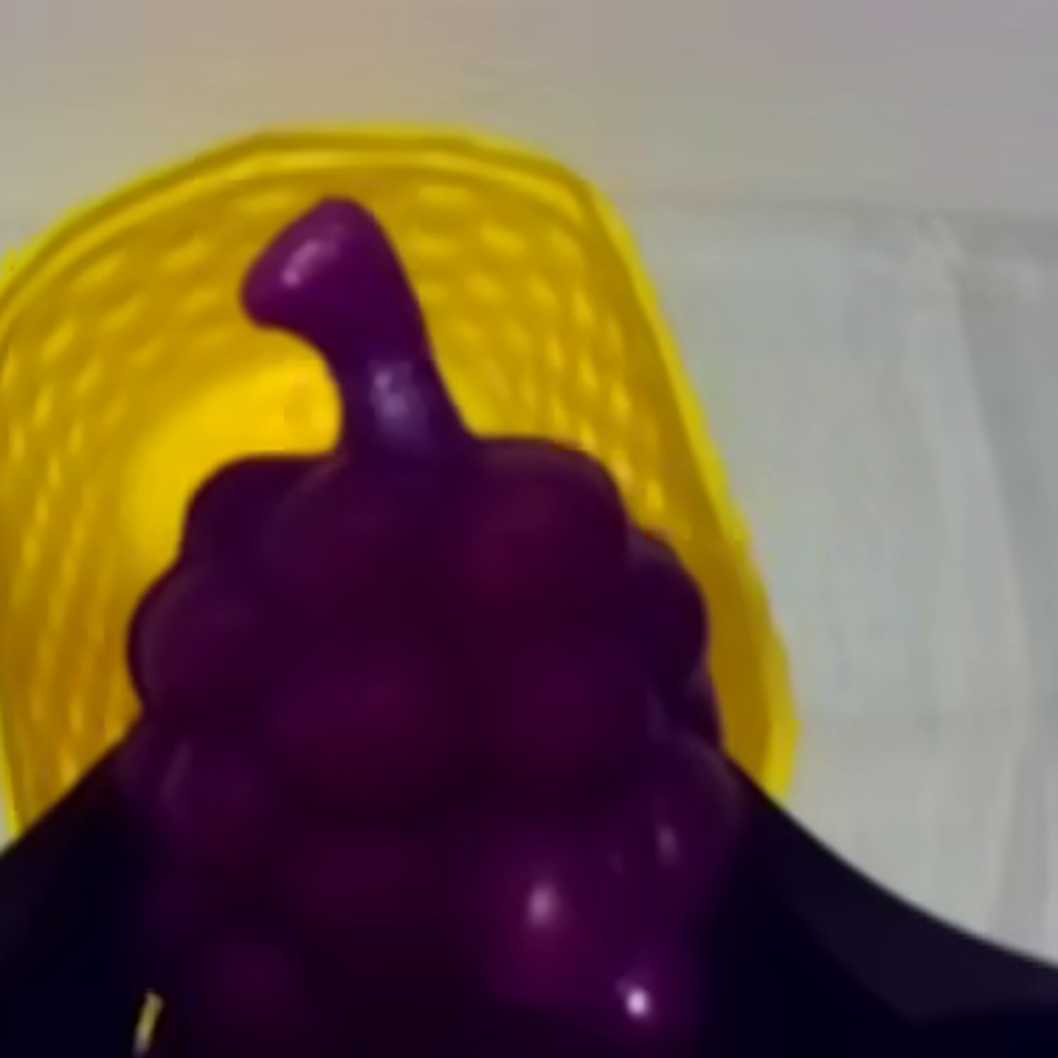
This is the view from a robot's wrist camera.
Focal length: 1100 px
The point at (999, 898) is 0 mm above the table.
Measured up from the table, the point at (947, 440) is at 0 mm.
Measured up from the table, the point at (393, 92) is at 52 mm.
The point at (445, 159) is 91 mm above the table.
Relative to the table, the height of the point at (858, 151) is 35 mm.
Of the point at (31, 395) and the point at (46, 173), the point at (31, 395) is higher.
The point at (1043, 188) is 26 mm above the table.
